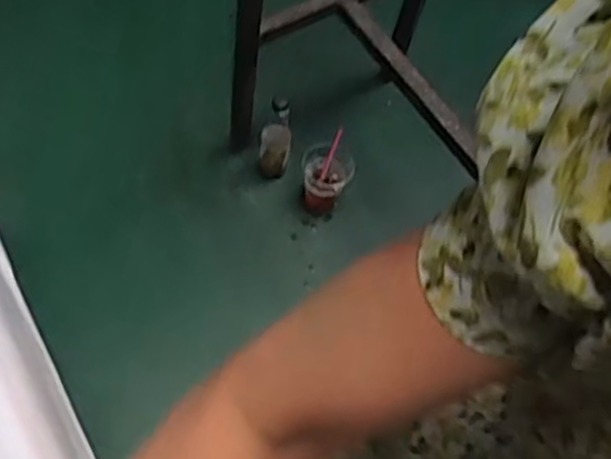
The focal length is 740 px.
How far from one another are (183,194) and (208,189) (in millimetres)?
51

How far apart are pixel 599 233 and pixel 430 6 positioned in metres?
1.397

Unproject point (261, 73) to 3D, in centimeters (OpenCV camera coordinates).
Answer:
(-8.3, -28.6, 134.8)

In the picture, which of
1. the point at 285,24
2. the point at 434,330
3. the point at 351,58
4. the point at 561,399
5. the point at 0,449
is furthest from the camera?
the point at 351,58

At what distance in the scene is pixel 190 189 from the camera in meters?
1.417

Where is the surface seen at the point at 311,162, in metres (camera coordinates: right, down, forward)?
(0.009, -0.126, 1.389)

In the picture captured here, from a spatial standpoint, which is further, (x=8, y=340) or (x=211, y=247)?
(x=211, y=247)

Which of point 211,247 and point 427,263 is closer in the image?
point 427,263

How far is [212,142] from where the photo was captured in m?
1.683

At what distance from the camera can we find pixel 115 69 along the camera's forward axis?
149.3 centimetres

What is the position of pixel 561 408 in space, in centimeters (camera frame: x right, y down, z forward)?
(10.1, 7.0, 30.5)

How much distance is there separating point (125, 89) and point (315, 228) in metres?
0.507

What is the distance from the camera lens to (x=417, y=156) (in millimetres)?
1466

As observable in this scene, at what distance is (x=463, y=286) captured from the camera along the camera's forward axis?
0.865 feet

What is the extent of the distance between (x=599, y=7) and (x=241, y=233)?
129.1 cm

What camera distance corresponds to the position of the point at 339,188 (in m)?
1.379

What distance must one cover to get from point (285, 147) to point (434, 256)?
112.6 cm

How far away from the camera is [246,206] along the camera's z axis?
146.3 cm

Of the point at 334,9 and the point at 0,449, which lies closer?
the point at 0,449

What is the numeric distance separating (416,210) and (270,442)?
43.31 inches

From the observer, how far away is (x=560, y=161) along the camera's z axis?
0.213 metres

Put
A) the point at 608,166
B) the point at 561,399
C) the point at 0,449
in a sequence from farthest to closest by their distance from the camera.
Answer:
the point at 0,449 → the point at 561,399 → the point at 608,166

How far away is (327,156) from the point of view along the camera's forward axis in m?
1.394
